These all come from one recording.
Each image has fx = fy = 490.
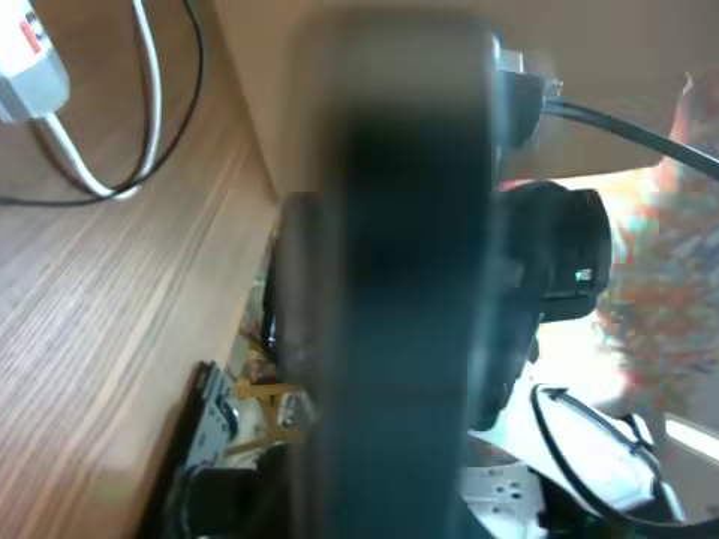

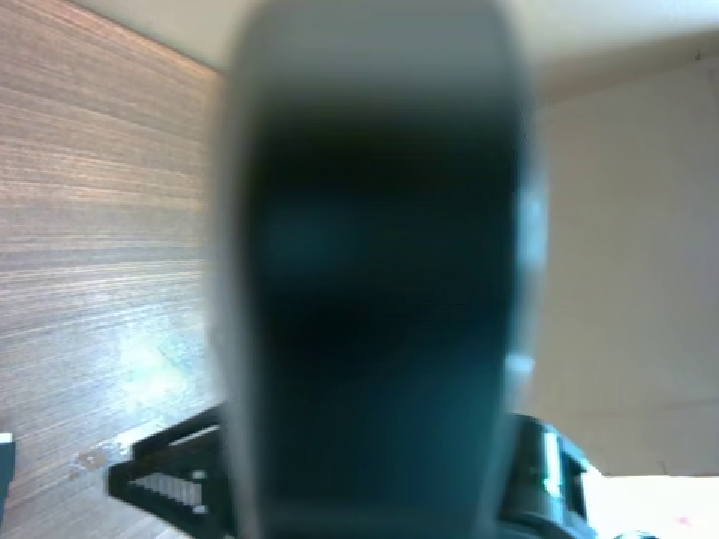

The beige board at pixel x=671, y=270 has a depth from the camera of 92 centimeters.
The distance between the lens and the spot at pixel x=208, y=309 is 51 centimeters.
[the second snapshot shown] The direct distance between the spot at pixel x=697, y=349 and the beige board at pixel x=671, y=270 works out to 16 centimeters.
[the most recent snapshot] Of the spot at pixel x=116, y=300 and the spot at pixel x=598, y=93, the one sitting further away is the spot at pixel x=598, y=93.
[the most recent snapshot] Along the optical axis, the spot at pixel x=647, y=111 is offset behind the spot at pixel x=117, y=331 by 52 centimeters.
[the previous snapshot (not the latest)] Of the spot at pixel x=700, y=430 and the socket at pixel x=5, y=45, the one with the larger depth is the spot at pixel x=700, y=430.
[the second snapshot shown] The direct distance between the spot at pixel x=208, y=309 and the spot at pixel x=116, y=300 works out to 11 centimeters.
